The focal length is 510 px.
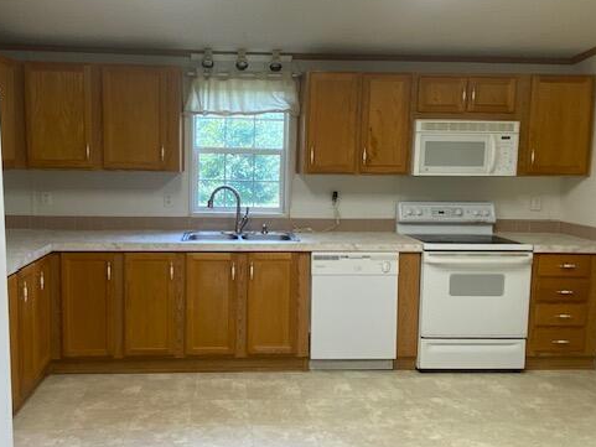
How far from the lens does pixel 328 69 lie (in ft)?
12.9

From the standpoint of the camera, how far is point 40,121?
134 inches

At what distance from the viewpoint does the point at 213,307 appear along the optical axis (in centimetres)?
344

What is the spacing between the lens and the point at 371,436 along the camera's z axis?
8.93ft

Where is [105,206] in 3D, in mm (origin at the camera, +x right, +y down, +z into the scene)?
(-1477, -134, 3841)

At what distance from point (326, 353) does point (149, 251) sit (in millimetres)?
1396

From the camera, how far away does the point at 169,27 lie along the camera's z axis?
3.22 m

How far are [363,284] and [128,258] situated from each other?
62.9 inches

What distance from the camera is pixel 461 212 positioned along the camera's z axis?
4.12 meters

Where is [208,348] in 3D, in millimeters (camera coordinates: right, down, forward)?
(-609, 851, 3452)

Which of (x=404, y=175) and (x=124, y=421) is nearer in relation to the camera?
(x=124, y=421)

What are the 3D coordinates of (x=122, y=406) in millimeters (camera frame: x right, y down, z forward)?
(-1026, 1068, 2925)

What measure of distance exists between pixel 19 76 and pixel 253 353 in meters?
2.47

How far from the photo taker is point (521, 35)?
3500 millimetres

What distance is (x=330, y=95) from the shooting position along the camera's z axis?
144 inches

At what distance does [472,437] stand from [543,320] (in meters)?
1.33

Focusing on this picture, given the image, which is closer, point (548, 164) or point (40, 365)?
point (40, 365)

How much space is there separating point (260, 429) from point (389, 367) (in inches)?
49.4

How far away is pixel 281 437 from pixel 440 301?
1529mm

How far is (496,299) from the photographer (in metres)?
3.65

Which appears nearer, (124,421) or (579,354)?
(124,421)
